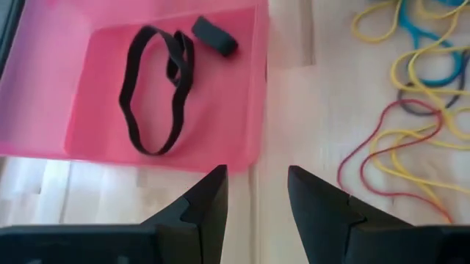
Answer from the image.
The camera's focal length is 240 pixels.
TCP to the bright pink translucent bin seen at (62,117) along tool axis: 16.9 centimetres
the bright pink translucent bin L-R distance from jaws: 21.5 centimetres to the left
